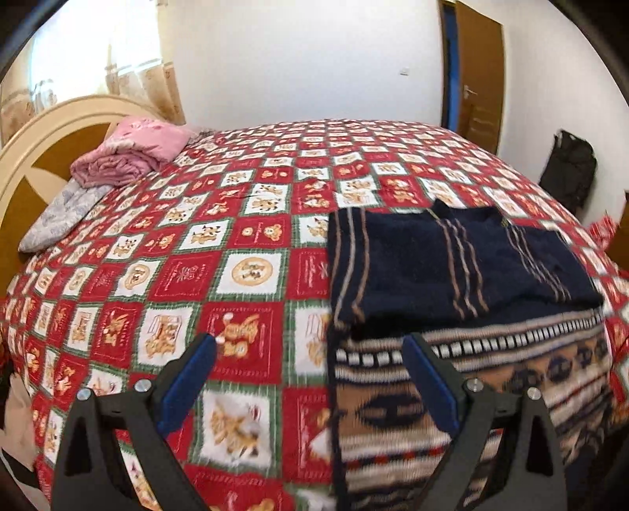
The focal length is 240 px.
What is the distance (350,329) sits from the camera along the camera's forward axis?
209 millimetres

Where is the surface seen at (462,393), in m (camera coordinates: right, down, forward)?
(0.053, 0.043, 0.062)

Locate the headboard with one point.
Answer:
[51,130]

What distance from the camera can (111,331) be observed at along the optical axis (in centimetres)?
23.8

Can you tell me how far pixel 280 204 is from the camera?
0.438 metres

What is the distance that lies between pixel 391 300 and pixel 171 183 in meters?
0.696

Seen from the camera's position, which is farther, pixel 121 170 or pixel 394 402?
pixel 121 170

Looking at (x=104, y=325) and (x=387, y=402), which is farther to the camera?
(x=104, y=325)

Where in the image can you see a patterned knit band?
[495, 373]

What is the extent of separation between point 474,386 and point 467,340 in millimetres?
169

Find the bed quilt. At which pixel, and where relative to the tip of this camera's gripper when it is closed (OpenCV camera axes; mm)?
(236, 252), offset (-101, -58, 201)

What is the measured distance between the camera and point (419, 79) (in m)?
1.630

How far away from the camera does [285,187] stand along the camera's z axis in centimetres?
49.9

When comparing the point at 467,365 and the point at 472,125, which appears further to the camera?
the point at 472,125

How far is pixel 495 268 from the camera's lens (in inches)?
9.31

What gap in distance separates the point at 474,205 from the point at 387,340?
39.3 cm

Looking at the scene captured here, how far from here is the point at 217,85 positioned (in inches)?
60.78

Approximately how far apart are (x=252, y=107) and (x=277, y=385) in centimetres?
222.6

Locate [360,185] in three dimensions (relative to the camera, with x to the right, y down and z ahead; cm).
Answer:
(11.1, -17.5, 47.9)

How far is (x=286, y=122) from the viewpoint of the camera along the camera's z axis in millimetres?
1291
